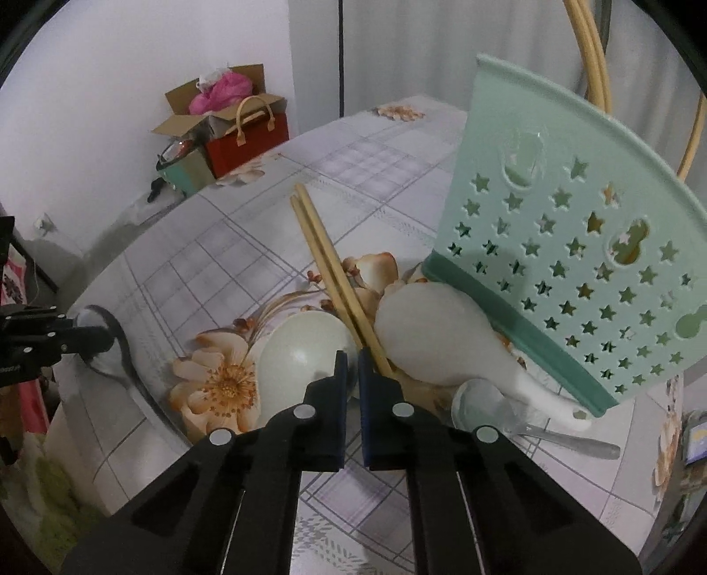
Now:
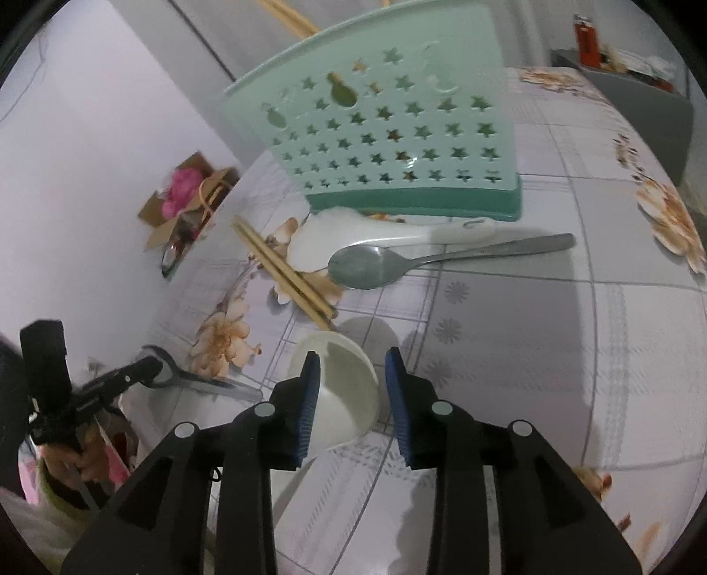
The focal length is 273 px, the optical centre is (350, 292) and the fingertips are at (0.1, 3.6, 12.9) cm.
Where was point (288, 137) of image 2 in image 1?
[505, 197]
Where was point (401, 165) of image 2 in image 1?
[578, 330]
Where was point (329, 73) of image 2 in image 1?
[645, 222]
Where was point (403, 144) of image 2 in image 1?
[602, 323]
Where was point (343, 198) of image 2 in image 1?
[483, 294]
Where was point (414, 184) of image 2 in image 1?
[565, 347]
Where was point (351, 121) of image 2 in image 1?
[596, 268]
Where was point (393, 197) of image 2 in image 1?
[535, 339]
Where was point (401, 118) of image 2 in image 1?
[630, 312]
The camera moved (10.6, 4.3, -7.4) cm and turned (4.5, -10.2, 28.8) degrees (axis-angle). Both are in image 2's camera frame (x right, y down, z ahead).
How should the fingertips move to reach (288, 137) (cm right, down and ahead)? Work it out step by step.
In image 1: (505, 197)
Lens distortion: too large to triangulate
Estimated depth ≈ 17.2 cm
Right of the camera ≈ -4.5 cm
Down from the camera ≈ -11.4 cm
From the fingertips = (right, down, depth) - fingertips = (-4.5, -11.4, 17.2) - (0.1, 3.6, 12.9) = (-4.6, -15.0, 4.3) cm
Between the fingers? no
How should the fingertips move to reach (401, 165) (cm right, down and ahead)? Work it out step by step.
In image 1: (578, 330)
Lens distortion: too large to triangulate
Estimated depth ≈ 16.1 cm
Right of the camera ≈ 3.3 cm
Down from the camera ≈ -8.3 cm
From the fingertips = (right, down, depth) - fingertips = (3.3, -8.3, 16.1) - (0.1, 3.6, 12.9) = (3.2, -11.9, 3.2) cm
Between the fingers? no
